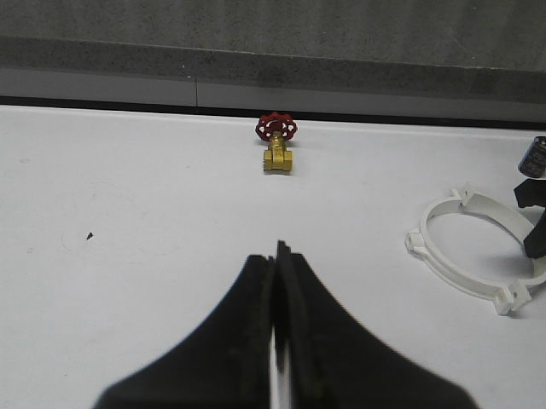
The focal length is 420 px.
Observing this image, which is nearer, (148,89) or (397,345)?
(397,345)

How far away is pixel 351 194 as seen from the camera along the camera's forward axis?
485 millimetres

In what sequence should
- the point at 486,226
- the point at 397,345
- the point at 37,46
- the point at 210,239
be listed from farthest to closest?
1. the point at 37,46
2. the point at 486,226
3. the point at 210,239
4. the point at 397,345

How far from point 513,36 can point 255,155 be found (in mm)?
442

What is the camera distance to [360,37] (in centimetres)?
58.7

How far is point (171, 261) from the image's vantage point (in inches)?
15.42

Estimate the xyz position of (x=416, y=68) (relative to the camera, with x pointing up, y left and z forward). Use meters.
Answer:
(0.150, -0.183, 0.538)

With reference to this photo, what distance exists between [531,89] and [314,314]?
0.61 m

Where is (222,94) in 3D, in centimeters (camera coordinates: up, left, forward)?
(12.5, 7.0, 57.0)

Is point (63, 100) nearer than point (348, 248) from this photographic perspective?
No

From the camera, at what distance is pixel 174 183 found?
0.47 m

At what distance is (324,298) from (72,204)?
406mm

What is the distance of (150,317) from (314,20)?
0.44m

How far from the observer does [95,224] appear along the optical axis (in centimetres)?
41.8

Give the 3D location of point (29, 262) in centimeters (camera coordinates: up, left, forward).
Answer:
(-6.9, 21.9, 37.8)

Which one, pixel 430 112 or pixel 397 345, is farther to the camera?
pixel 430 112

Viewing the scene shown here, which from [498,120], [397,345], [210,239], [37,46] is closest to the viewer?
[397,345]

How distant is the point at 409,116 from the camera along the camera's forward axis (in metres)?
0.60

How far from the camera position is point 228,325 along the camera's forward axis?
0.08 meters

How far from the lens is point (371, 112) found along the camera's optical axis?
0.60m

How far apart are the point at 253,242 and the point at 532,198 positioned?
0.862 feet

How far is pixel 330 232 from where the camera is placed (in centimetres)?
43.7

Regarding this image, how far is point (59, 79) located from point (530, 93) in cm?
62.9
